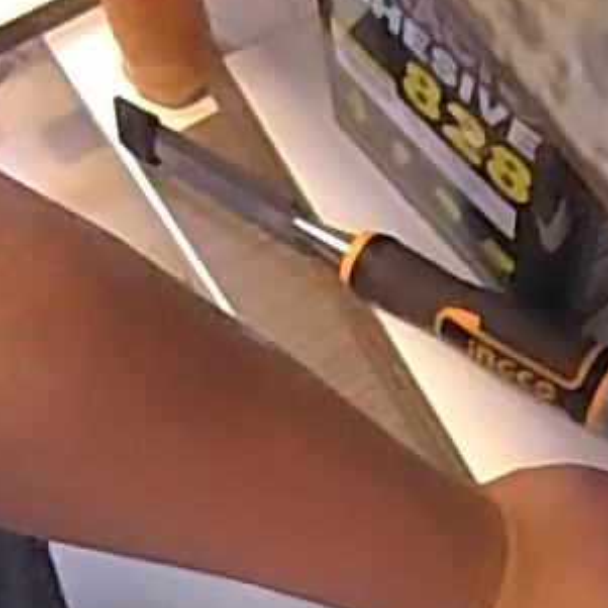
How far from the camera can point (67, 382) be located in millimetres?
348

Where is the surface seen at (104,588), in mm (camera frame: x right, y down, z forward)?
(-106, 152, 712)

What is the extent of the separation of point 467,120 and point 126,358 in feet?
0.603

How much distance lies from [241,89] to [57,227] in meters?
0.311

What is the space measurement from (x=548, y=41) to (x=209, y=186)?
1.806 ft

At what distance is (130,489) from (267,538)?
0.196 ft

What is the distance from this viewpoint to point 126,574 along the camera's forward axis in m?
0.713

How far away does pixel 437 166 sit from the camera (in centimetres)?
53.3

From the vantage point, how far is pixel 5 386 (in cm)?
34.0

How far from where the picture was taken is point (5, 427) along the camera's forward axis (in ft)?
1.131

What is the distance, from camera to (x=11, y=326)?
0.336m

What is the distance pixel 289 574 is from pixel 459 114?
0.586 feet

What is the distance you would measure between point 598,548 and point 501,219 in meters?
0.133

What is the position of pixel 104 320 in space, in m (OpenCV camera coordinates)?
(-0.053, 0.004, 0.351)

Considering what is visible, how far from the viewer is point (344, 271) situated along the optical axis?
22.37 inches

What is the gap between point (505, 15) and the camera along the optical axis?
0.257 feet

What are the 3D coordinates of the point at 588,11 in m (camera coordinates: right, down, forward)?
(0.015, -0.016, 0.068)

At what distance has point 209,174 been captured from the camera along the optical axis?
2.014 ft
